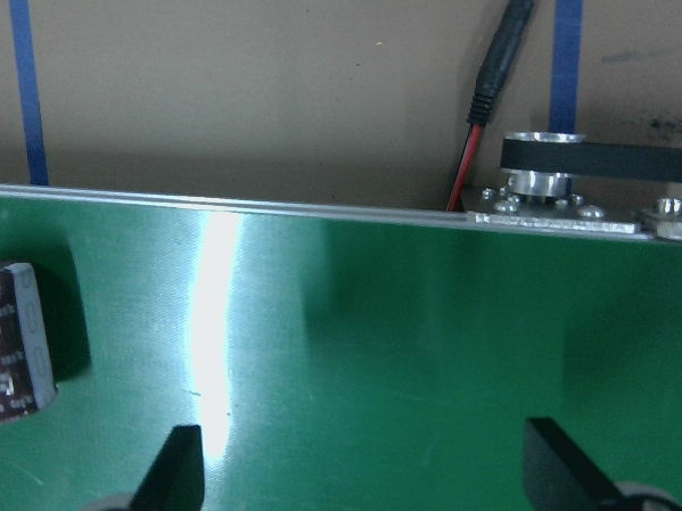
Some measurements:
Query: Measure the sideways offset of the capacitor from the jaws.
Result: From here, 12.2 cm left.
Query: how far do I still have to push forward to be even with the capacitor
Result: The capacitor: 2.3 cm.
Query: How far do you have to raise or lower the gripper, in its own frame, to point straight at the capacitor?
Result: Nudge it 1.3 cm up.
